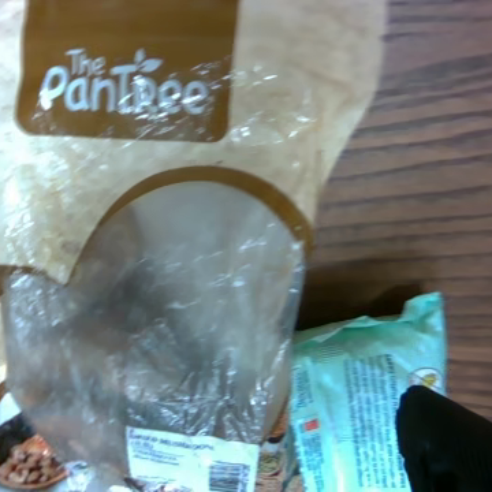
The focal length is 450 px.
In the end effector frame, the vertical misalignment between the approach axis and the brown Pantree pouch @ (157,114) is 5.1 centimeters up.
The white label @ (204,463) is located 8.4 centimeters from the end effector's fingertips.
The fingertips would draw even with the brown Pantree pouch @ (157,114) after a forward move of 6.7 centimeters.
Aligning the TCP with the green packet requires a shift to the right.
